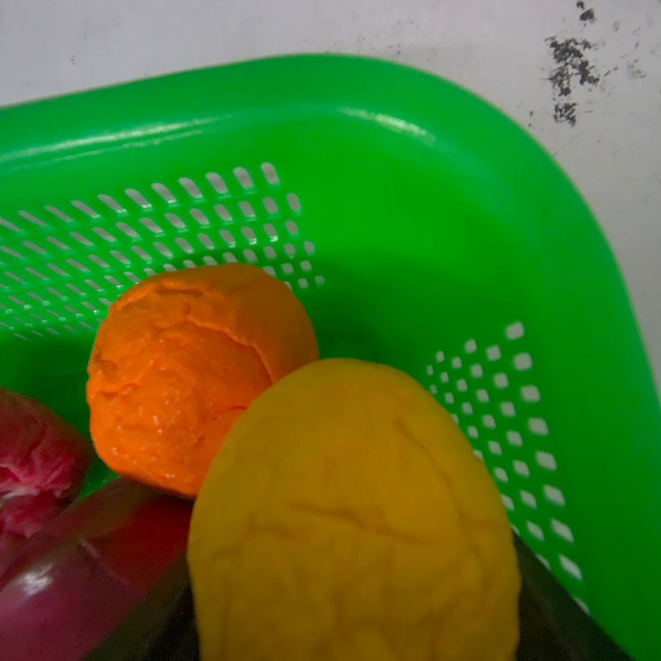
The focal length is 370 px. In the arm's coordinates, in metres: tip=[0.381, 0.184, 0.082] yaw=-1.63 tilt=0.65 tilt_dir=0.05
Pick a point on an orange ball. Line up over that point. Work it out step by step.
Orange ball: at (196, 378)
Where the gripper would land: (371, 479)
Offset right in the image ~ -0.043 m
Offset up in the image ~ 0.037 m
Image right, in the arm's axes = (cos(yaw), sin(yaw)) = (cos(-1.63), sin(-1.63)) = (-0.059, -0.998)
Image up, in the arm's axes = (-sin(yaw), cos(yaw)) = (0.998, -0.059)
Move = offset right * image right + offset up * image up = -0.043 * (-0.059, -0.998) + 0.037 * (0.998, -0.059) = (0.039, 0.041) m
Goal = tip + move = (0.381, 0.184) + (0.039, 0.041) = (0.420, 0.225) m
Distance to move = sqrt(0.039**2 + 0.041**2) = 0.057 m
Lined up to begin with (within 0.02 m)? 0.057 >= 0.02, so no
